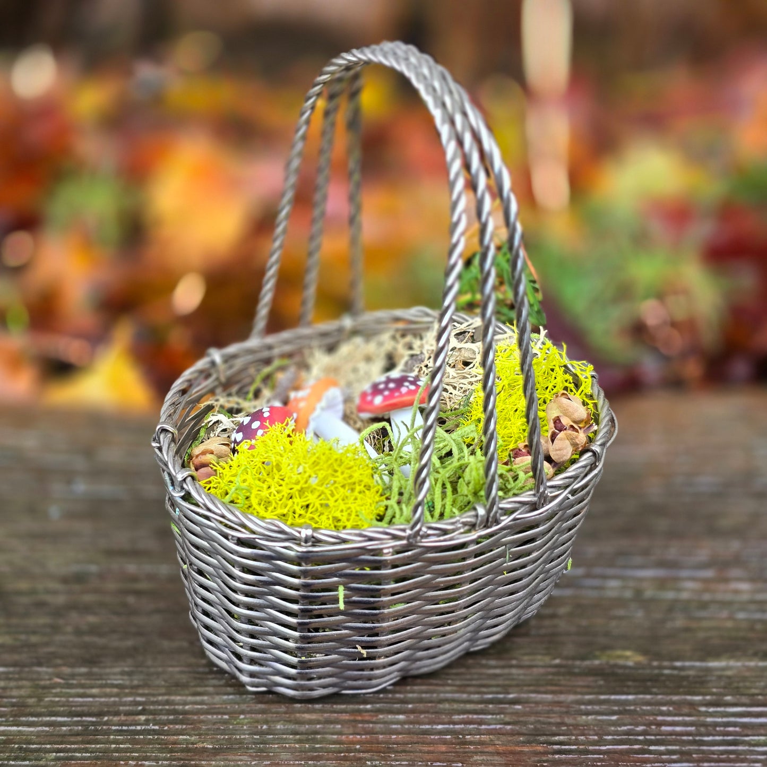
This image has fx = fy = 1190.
The camera depth at the silver wicker basket is 17.1 in.
From the camera's viewpoint, the closer of the orange mushroom cap located at (308, 401) and pixel (477, 524) is pixel (477, 524).
The distance from the camera to the red mushroom with white spots located at (395, 403) comes out to 19.6 in.
The silver wicker basket located at (373, 571) and the orange mushroom cap located at (308, 401) sit about 4.3 in from each other.
